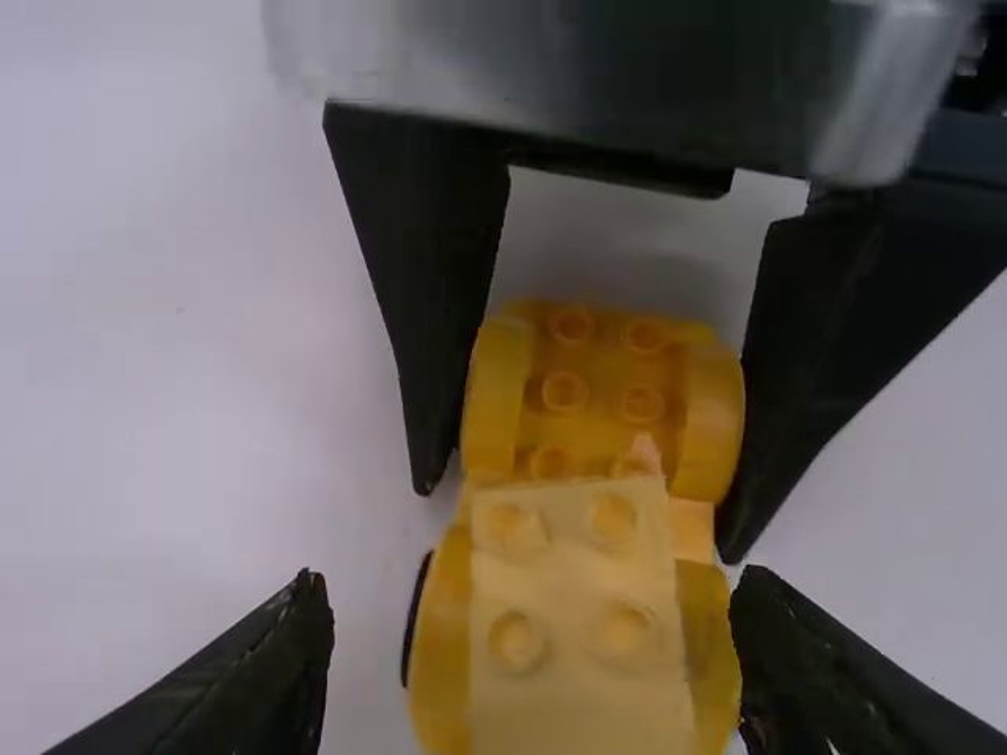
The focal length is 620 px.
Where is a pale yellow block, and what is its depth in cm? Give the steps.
Pixel: (575, 629)
Edge pixels: (470, 618), (678, 614)
Apparent size = √((678 − 470)² + (618 − 614)²) = 208 px
Physical size ≈ 3.1 cm
Distance from the camera = focal length × physical size ÷ apparent size = 620 × 3.1 ÷ 208 = 9.2 cm
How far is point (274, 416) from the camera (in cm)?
15.2
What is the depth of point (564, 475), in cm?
12.4
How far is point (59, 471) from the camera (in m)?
0.15
